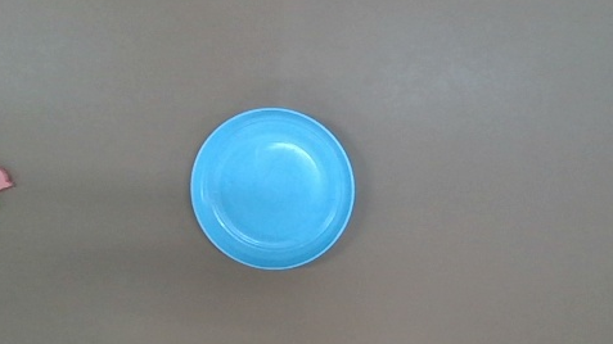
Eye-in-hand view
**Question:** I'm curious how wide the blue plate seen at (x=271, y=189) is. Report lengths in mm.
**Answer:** about 200 millimetres

